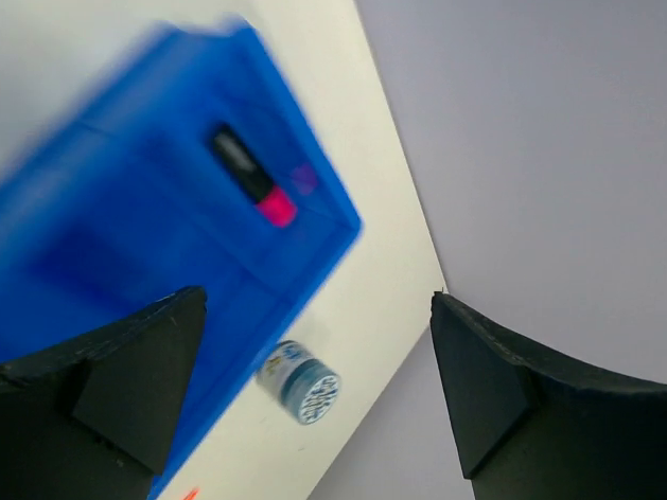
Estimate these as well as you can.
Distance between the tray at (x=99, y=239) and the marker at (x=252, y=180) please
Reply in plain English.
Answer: About 11.9 cm, straight-line.
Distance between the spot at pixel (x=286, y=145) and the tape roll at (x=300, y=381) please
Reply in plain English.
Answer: About 24.4 cm, straight-line.
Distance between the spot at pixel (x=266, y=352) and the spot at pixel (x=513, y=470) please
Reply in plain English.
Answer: About 26.3 cm, straight-line.
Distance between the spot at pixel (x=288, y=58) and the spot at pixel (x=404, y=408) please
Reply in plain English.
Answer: About 61.8 cm, straight-line.
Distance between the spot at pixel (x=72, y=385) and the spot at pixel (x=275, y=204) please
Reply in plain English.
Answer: About 28.8 cm, straight-line.
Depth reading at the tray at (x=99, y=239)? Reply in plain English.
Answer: I'd say 28.1 cm.
